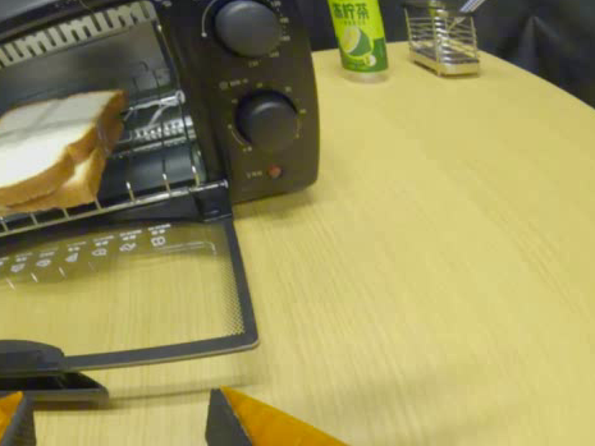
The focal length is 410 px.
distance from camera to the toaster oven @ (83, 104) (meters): 0.256
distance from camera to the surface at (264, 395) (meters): 0.174
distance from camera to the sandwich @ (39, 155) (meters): 0.204
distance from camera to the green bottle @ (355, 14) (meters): 0.426
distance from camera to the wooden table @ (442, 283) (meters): 0.229
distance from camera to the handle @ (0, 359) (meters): 0.148
